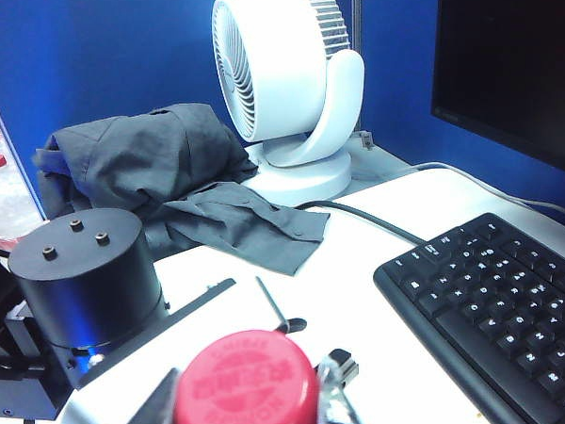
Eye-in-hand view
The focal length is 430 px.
For this image, determine the depth of the surface at (x=195, y=159). 0.55 m
At what distance from the camera does the white fan at (x=284, y=79) appear? 0.53 m
What's the camera depth reading for the crumpled grey cloth at (x=161, y=174)? 0.51 m
